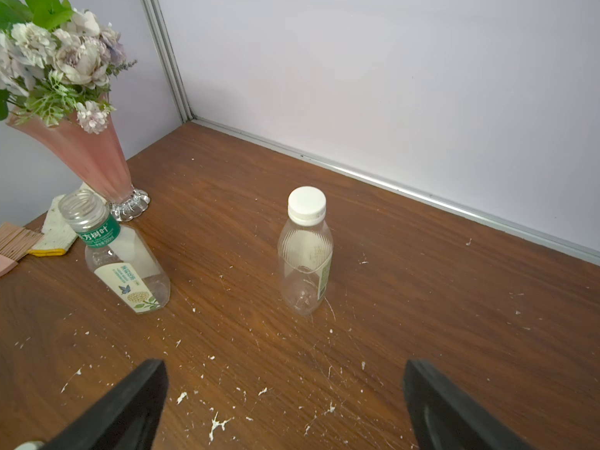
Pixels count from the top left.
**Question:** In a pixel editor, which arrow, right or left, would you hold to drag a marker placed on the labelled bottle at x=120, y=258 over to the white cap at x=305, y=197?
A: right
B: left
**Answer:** A

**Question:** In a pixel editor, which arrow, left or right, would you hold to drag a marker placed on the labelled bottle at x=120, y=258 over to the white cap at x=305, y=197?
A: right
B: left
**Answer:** A

